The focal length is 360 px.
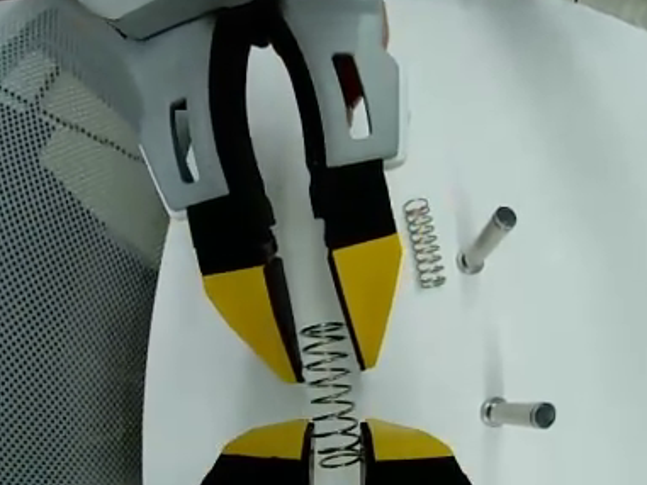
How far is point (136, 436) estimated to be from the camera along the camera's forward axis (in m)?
0.207

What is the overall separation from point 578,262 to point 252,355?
0.698 feet

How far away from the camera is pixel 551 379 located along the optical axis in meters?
0.166

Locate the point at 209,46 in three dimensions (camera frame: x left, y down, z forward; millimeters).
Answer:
(34, -59, 92)

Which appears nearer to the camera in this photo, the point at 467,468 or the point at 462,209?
the point at 467,468

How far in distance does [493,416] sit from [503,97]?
0.800 ft

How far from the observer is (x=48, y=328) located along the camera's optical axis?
167 millimetres

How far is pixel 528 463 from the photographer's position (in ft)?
0.480

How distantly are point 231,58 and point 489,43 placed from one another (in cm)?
30.5

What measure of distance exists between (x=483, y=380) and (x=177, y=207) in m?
0.170

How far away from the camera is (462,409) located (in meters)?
0.165

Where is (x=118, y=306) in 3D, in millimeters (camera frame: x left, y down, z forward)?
(144, 42, 220)

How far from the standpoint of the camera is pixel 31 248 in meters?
0.164

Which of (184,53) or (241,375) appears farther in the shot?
(241,375)

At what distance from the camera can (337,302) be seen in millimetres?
197

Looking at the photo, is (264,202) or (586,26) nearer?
(264,202)

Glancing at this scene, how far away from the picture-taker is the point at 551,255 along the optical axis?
7.78 inches
